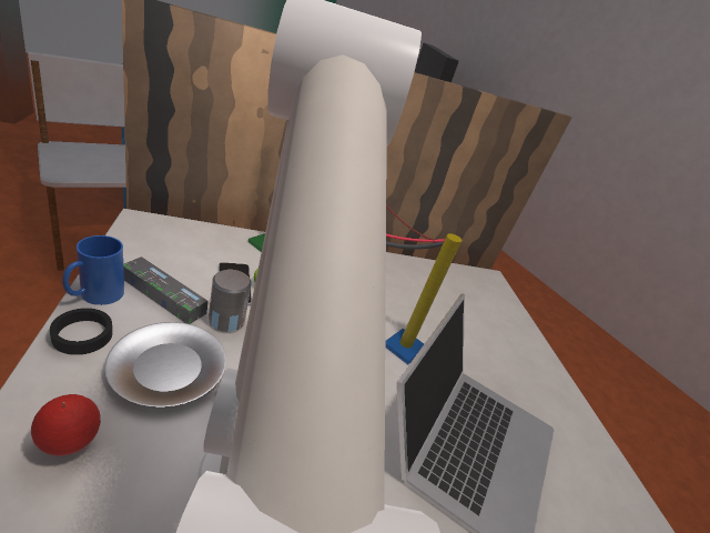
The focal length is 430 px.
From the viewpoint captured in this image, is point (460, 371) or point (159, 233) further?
point (159, 233)

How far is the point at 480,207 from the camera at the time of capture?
1341mm

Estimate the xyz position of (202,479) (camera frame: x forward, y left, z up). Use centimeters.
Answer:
(19.3, 6.8, -9.5)

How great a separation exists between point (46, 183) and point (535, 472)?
6.569 ft

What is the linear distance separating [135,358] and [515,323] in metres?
0.928

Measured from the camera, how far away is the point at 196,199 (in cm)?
121.6

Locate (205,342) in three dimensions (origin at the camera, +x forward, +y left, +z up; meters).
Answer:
(0.822, 0.285, -0.145)

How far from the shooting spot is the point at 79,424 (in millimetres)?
581

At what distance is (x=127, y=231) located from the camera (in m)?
1.060

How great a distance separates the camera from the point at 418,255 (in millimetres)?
1421

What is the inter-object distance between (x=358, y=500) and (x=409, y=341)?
2.518ft

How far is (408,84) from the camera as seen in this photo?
1.156ft

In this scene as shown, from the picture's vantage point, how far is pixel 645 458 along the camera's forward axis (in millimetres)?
2022

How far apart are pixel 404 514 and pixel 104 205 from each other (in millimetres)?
2797

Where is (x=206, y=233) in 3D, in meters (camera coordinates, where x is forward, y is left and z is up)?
(1.144, 0.393, 0.087)

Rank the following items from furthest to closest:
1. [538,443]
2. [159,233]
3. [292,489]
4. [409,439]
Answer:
[159,233]
[538,443]
[409,439]
[292,489]

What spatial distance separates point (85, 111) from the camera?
2025 millimetres

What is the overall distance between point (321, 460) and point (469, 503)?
2.023 feet

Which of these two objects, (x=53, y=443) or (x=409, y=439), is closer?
(x=53, y=443)

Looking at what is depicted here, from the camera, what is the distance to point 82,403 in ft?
1.968

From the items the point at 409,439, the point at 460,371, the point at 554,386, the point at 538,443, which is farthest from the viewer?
the point at 554,386

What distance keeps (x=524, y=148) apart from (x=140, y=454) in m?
1.183

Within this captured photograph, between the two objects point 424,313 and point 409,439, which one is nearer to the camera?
point 409,439
